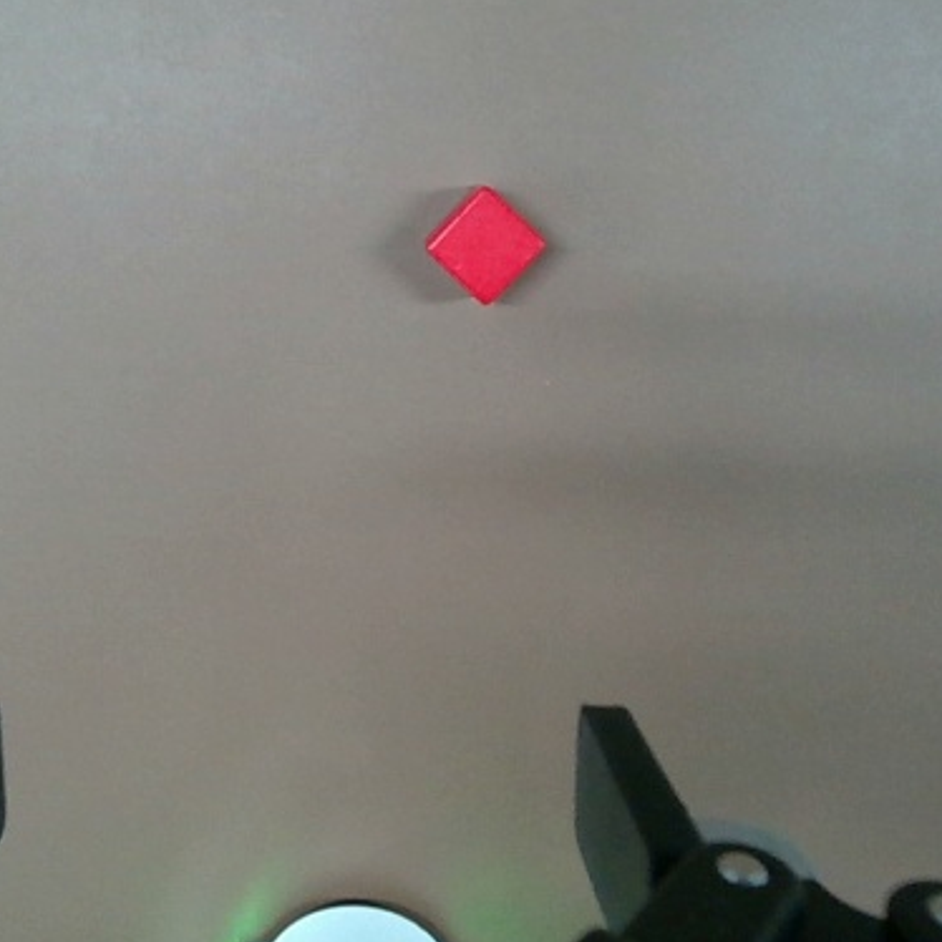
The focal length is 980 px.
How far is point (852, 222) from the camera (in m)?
0.59
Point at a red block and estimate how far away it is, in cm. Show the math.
Position in the image: (484, 245)
Edges: (450, 279), (518, 211)
Size in pixels = sqrt((518 - 450)^2 + (279 - 211)^2) = 96 px
Physical size ≈ 5.3 cm
Distance = focal length * physical size / size in pixels = 980 * 5.3 / 96 = 54.1 cm
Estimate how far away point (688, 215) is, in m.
0.59
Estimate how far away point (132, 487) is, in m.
0.65
